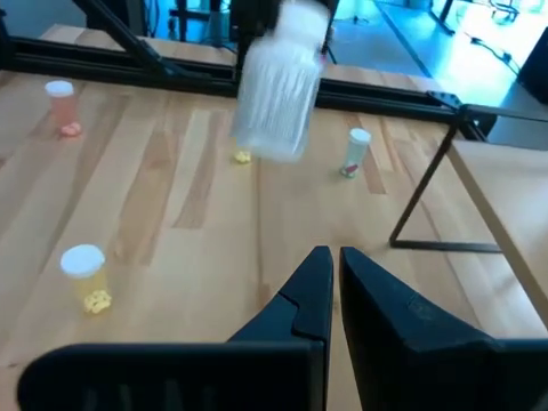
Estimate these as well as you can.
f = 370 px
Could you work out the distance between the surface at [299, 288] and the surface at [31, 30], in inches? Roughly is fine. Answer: It comes to 33 in.
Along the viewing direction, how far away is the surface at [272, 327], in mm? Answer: That's 62 mm.
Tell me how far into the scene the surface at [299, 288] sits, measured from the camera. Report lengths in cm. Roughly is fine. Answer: Maybe 8 cm.
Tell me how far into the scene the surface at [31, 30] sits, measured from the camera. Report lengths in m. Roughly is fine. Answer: 0.72 m, roughly.
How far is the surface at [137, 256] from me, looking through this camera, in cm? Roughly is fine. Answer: It's 36 cm away.
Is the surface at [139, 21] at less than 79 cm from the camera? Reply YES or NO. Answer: NO
